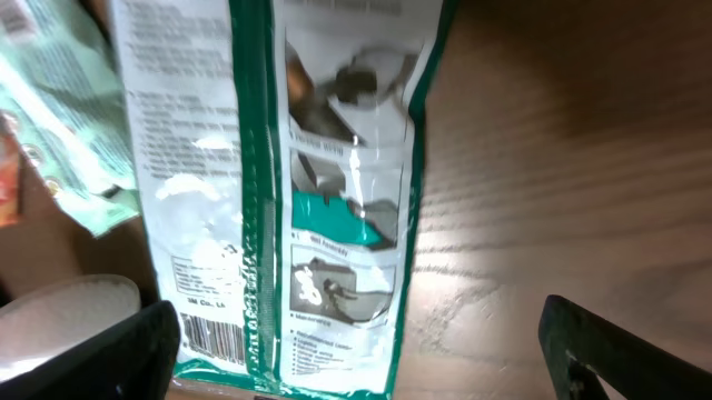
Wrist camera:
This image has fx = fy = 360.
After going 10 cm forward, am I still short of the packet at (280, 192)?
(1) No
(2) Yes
1
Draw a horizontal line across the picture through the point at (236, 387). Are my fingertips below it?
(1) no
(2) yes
1
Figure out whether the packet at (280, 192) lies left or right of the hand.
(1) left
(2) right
1
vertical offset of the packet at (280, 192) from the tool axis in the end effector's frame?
0.9 cm up
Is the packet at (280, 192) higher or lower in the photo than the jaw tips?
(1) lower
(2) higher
2
